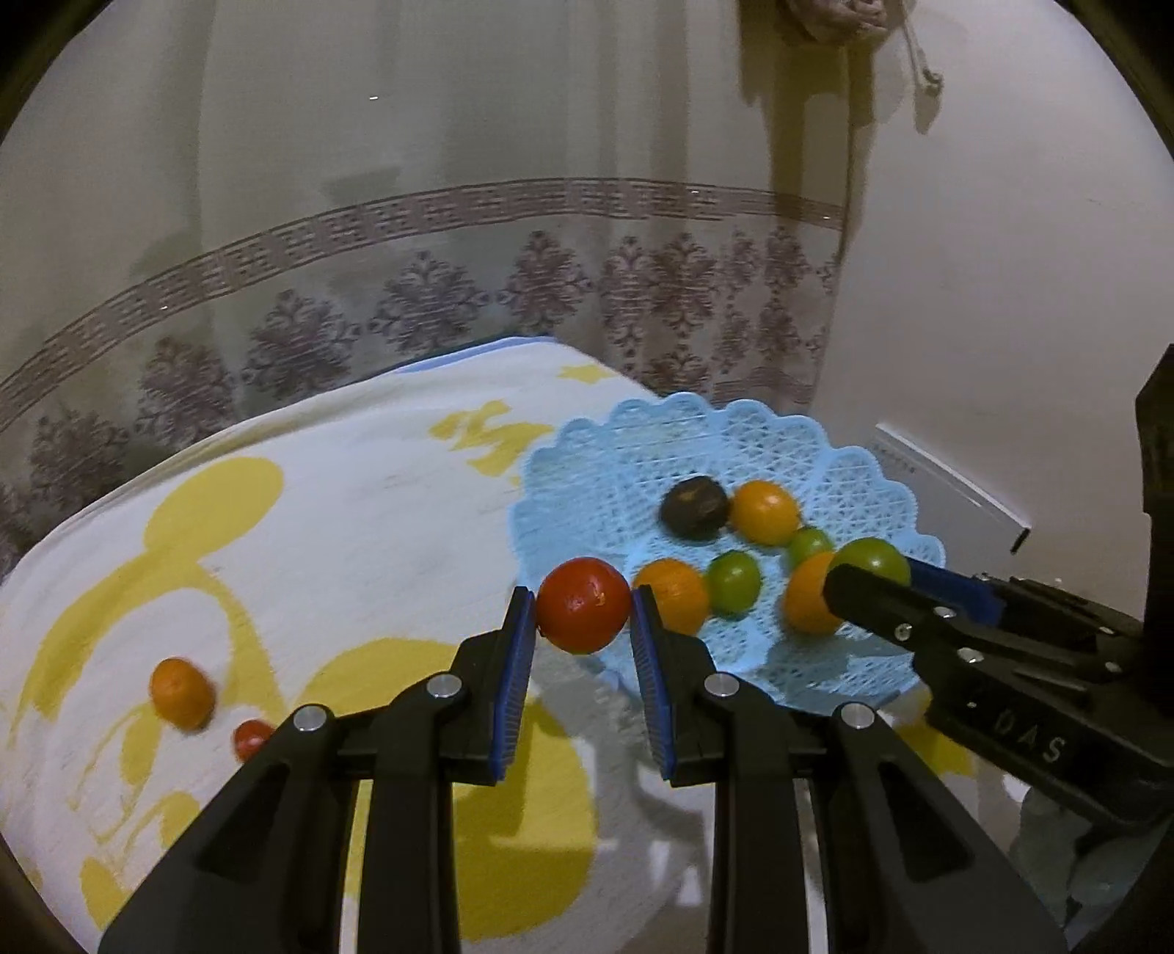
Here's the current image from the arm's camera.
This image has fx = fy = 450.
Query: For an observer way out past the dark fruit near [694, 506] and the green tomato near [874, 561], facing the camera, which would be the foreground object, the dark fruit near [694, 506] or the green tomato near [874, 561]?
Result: the dark fruit
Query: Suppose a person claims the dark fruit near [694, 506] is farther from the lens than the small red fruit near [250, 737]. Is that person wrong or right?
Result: right
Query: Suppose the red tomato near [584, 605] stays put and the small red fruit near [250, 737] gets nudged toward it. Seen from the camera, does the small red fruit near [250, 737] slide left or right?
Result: right
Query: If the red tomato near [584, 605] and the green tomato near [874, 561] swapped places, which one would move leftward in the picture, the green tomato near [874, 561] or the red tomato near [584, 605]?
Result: the green tomato
